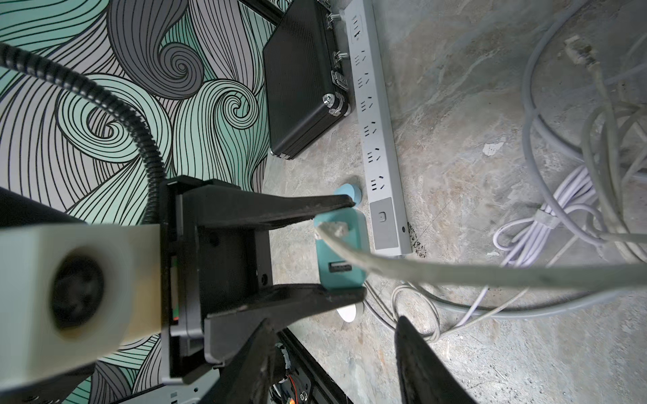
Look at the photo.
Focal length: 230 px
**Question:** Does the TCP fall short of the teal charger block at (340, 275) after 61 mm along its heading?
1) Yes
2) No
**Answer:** 2

